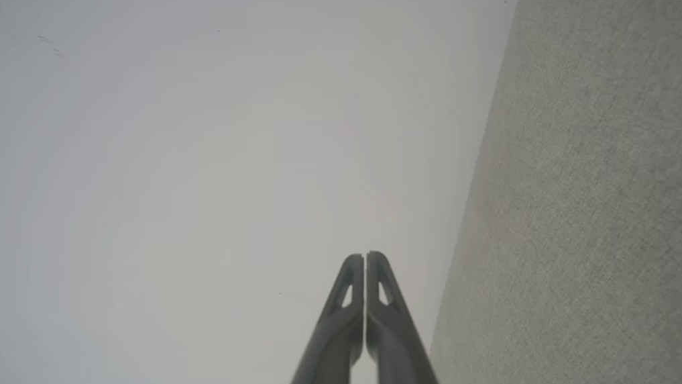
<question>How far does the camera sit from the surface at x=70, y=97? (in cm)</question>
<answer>50.6 cm</answer>
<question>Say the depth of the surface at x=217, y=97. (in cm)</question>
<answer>51.4 cm</answer>
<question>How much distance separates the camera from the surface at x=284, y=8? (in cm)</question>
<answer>47.3 cm</answer>
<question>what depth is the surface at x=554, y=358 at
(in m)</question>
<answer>0.204 m</answer>
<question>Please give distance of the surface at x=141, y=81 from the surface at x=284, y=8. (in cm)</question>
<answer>23.6 cm</answer>
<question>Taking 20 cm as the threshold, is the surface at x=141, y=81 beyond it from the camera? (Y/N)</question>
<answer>Y</answer>
